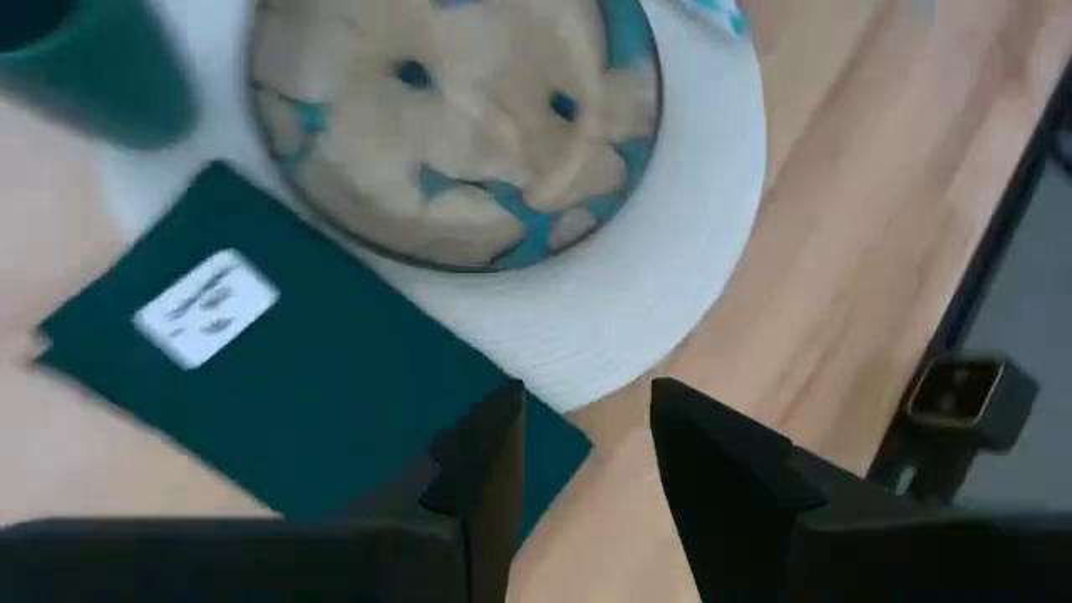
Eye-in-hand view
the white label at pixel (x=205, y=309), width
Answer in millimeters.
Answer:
The real width of the white label at pixel (x=205, y=309) is roughly 38 millimeters.
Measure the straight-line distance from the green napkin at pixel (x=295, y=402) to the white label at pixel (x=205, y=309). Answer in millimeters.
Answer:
As the crow flies, the green napkin at pixel (x=295, y=402) to the white label at pixel (x=205, y=309) is 63 millimeters.
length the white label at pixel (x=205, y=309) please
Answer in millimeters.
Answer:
A ruler laid along the white label at pixel (x=205, y=309) would read about 56 millimeters.
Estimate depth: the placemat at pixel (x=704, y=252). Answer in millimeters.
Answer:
The distance from the camera to the placemat at pixel (x=704, y=252) is 319 millimeters.
